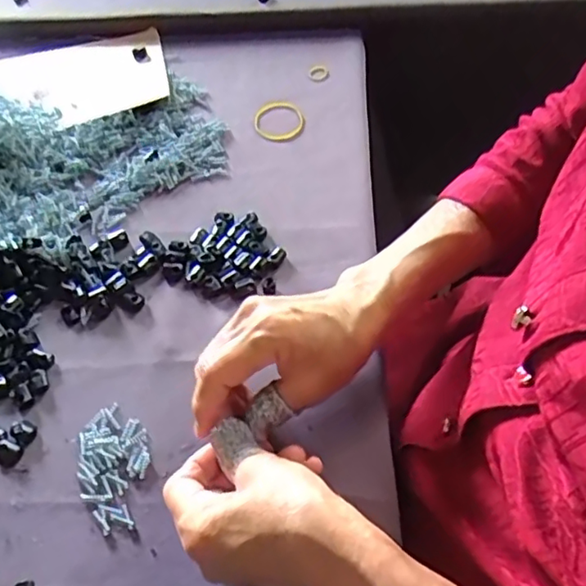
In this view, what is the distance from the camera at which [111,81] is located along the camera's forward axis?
1.976 ft

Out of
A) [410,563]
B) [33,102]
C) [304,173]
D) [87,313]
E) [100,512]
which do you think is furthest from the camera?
[33,102]

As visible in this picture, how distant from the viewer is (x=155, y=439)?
37.6cm

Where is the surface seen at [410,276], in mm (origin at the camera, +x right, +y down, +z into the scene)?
(72, -10, 367)

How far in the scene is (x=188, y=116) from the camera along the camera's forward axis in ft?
1.821

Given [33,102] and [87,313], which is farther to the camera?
[33,102]

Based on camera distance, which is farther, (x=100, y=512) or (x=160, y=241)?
(x=160, y=241)

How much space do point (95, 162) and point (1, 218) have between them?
94 mm

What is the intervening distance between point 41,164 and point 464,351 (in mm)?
384

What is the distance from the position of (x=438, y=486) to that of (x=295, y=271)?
184 millimetres

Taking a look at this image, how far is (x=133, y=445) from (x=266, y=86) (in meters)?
0.369

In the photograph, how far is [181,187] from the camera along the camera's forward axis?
1.667 feet

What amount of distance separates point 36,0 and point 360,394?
1.925 feet

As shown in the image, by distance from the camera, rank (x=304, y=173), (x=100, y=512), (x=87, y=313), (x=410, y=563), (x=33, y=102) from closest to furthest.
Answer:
(x=410, y=563) → (x=100, y=512) → (x=87, y=313) → (x=304, y=173) → (x=33, y=102)

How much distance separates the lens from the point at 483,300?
0.476 metres

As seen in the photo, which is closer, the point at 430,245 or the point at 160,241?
the point at 430,245

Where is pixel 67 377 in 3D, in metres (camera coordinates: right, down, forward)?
(-0.152, 0.057, 0.406)

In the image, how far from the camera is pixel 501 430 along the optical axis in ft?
0.990

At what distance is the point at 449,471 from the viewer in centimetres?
34.2

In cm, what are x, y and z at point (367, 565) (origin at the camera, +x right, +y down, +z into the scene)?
(3.2, 11.7, 25.8)

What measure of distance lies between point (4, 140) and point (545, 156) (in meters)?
0.432

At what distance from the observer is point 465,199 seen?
0.389m

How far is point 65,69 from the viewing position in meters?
0.625
